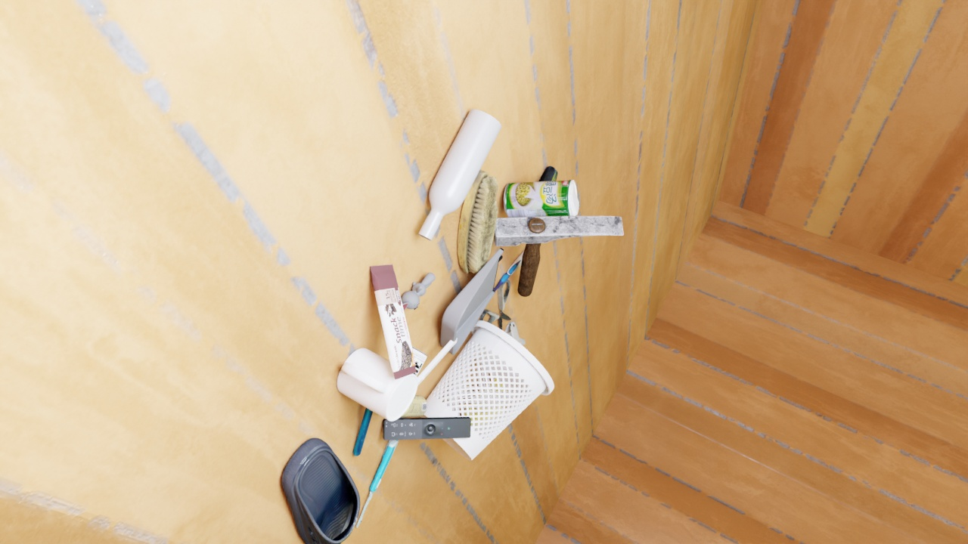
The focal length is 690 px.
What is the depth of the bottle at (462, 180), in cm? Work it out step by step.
Opposite edges: (488, 113), (424, 237)
Actual span across the view ≈ 20.2 cm
Span in the image = √((488 − 424)² + (237 − 113)²) = 140 px
Distance from the camera = focal length × actual span / span in the image = 690 × 20.2 / 140 = 99.6 cm
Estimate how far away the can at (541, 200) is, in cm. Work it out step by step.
Opposite edges: (503, 199), (578, 197)
Actual span across the view ≈ 13.2 cm
Span in the image = √((578 − 503)² + (199 − 197)²) = 75 px
Distance from the camera = focal length × actual span / span in the image = 690 × 13.2 / 75 = 121.4 cm
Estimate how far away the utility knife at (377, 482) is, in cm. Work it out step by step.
Opposite edges: (394, 440), (356, 527)
Actual span across the view ≈ 16.9 cm
Span in the image = √((394 − 356)² + (527 − 440)²) = 95 px
Distance from the camera = focal length × actual span / span in the image = 690 × 16.9 / 95 = 122.7 cm
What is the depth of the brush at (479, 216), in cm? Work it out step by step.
Opposite edges: (486, 172), (470, 274)
Actual span across the view ≈ 17.0 cm
Span in the image = √((486 − 470)² + (274 − 172)²) = 103 px
Distance from the camera = focal length × actual span / span in the image = 690 × 17.0 / 103 = 113.9 cm
